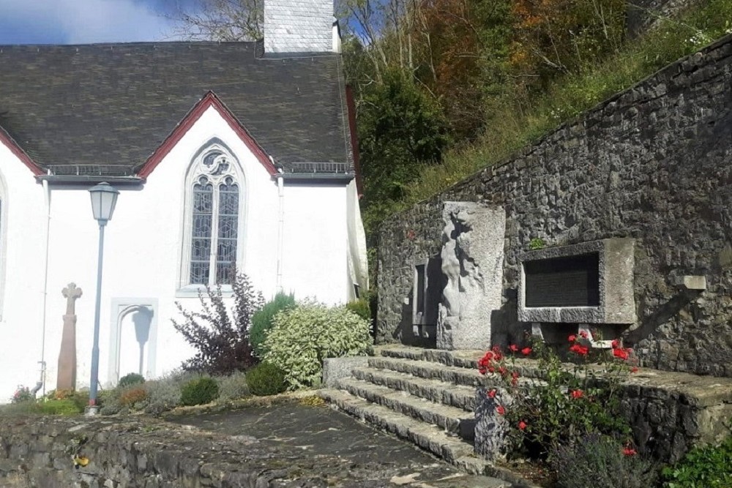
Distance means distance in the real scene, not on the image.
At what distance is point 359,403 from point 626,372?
4126 millimetres

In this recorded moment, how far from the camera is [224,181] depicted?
1636 cm

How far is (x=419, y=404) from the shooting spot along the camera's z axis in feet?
26.2

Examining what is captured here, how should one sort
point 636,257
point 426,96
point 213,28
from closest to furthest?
point 636,257
point 426,96
point 213,28

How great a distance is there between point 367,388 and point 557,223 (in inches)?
128

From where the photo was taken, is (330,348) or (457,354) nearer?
(457,354)

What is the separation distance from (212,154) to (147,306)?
11.9 feet

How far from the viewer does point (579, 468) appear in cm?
474

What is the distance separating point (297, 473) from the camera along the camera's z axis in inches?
195

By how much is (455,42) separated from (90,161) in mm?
12714

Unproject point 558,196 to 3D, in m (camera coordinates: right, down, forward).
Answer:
(2.23, -0.55, 8.55)

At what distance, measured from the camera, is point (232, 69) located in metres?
19.2

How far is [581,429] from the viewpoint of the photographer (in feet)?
17.4

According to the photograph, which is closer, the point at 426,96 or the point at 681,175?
the point at 681,175

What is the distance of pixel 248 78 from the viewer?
739 inches

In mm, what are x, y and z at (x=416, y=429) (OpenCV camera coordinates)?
(494, 1805, 7141)

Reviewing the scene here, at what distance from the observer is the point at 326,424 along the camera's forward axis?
28.6 feet

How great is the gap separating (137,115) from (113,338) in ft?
18.0

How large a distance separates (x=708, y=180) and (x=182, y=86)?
14.8 meters

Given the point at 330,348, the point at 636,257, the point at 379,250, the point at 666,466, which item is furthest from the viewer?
the point at 379,250

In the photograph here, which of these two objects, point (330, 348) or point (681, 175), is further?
point (330, 348)

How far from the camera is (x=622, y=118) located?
7.45 meters

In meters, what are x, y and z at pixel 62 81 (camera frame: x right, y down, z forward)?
(-7.68, -4.11, 18.62)
